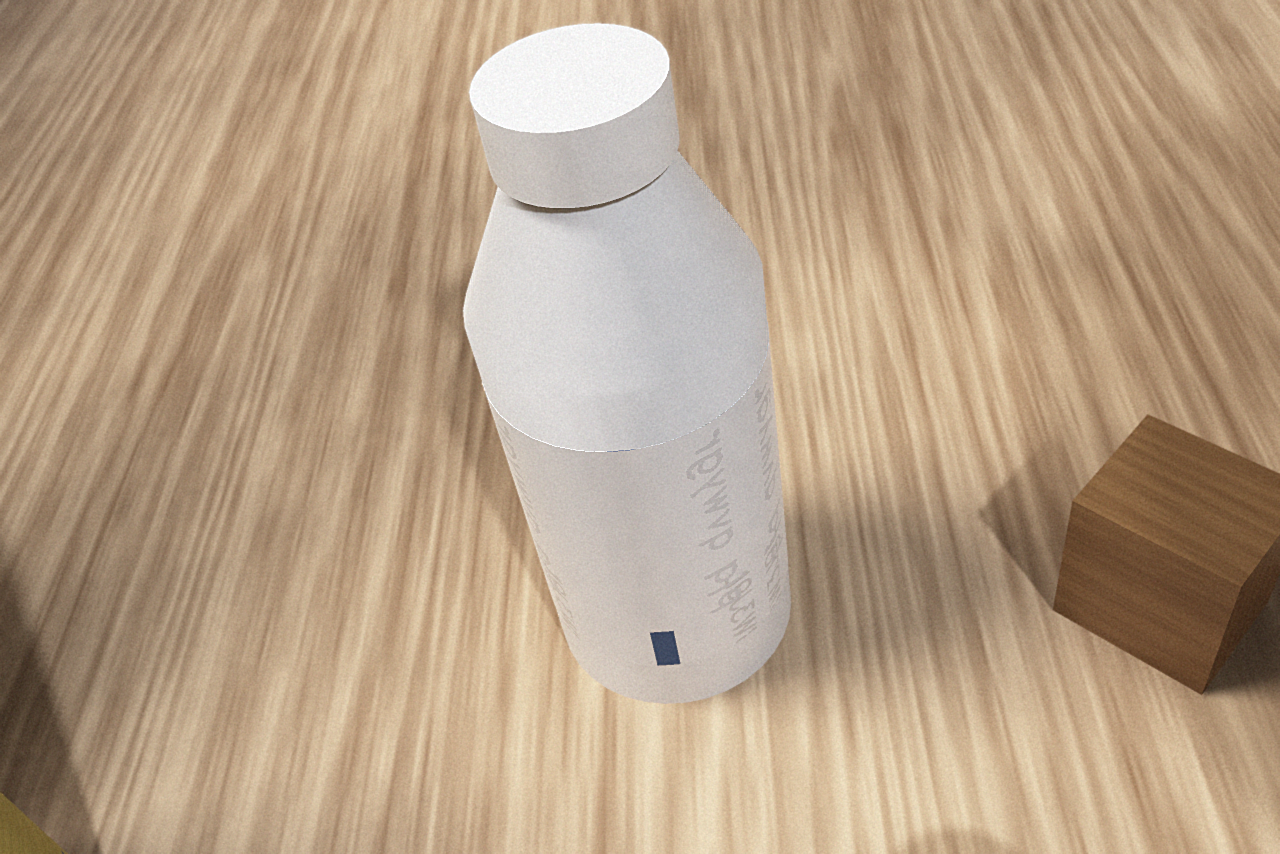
Of the two, the bottle @ (628,368) and the spot at (1035,437), which is closest to the camera? The bottle @ (628,368)
i need the depth for the block @ (1172,551)
Report lengths in cm. 22.4 cm
How far does the camera sit from the spot at (629,379)? Report lengths in cm. 19.1 cm
Need depth of the spot at (775,638) from the camera. Report lengths in cm. 26.2 cm
What's the range from the camera to the spot at (93,591)? Report lengths in cm. 30.3 cm
Say the depth of the spot at (369,571). Report lengths in cm. 29.5 cm
How far off is the spot at (421,111) from whoever took this picture? Report lengths in cm. 44.0 cm
Judging from the image, how far is the block @ (1172,551) from the spot at (421,111)? Report lengths in cm. 31.1 cm
